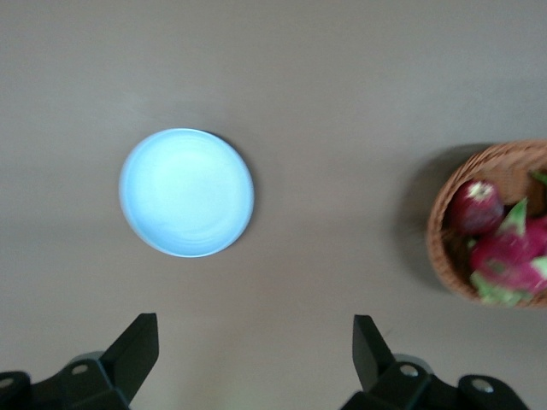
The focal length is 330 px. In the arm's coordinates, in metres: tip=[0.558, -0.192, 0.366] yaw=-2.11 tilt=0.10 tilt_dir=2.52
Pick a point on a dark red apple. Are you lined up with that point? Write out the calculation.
Dark red apple: pixel (475, 209)
Spot straight below the gripper: (271, 205)
Error right in the picture ≈ 0.274 m
Error up in the picture ≈ 0.005 m
Picture right, in the arm's axes = (cos(yaw), sin(yaw)) = (cos(-2.11), sin(-2.11)) = (-0.513, -0.858)
Picture up, in the arm's axes = (-sin(yaw), cos(yaw)) = (0.858, -0.513)
Move = error right × picture right + error up × picture up = 0.274 × (-0.513, -0.858) + 0.005 × (0.858, -0.513) = (-0.136, -0.238) m
Goal = tip + move = (0.558, -0.192) + (-0.136, -0.238) = (0.422, -0.430) m
Length of the move = √((-0.136)² + (-0.238)²) = 0.274 m
Lined up (within 0.02 m)? 0.274 ≥ 0.02, so no
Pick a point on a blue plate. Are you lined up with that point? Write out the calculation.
Blue plate: pixel (186, 194)
Spot straight below the gripper: (271, 205)
Error right in the picture ≈ -0.133 m
Error up in the picture ≈ 0.021 m
Picture right, in the arm's axes = (cos(yaw), sin(yaw)) = (cos(-2.11), sin(-2.11)) = (-0.513, -0.858)
Picture up, in the arm's axes = (-sin(yaw), cos(yaw)) = (0.858, -0.513)
Move = error right × picture right + error up × picture up = -0.133 × (-0.513, -0.858) + 0.021 × (0.858, -0.513) = (0.086, 0.103) m
Goal = tip + move = (0.558, -0.192) + (0.086, 0.103) = (0.644, -0.089) m
Length of the move = √(0.086² + 0.103²) = 0.134 m
Lined up (within 0.02 m)? 0.134 ≥ 0.02, so no
